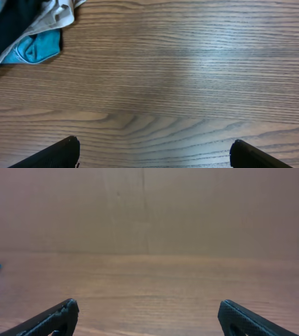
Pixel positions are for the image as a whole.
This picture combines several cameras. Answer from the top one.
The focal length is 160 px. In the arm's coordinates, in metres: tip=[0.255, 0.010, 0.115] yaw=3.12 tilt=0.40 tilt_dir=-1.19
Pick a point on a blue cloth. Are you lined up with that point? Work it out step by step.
Blue cloth: pixel (33, 46)
Going straight down, the gripper lands at: (170, 105)
Gap right in the picture ≈ -0.177 m
Gap up in the picture ≈ 0.076 m
Picture right, in the arm's axes = (cos(yaw), sin(yaw)) = (cos(3.12), sin(3.12)) = (-1.000, 0.022)
Picture up, in the arm's axes = (-sin(yaw), cos(yaw)) = (-0.022, -1.000)
Move = gap right · picture right + gap up · picture up = -0.177 · (-1.000, 0.022) + 0.076 · (-0.022, -1.000) = (0.175, -0.080) m
Target = tip + move = (0.255, 0.010) + (0.175, -0.080) = (0.430, -0.070) m
Distance to move = √(0.175² + (-0.080)²) = 0.192 m
Lined up (within 0.02 m)? 0.192 ≥ 0.02, so no
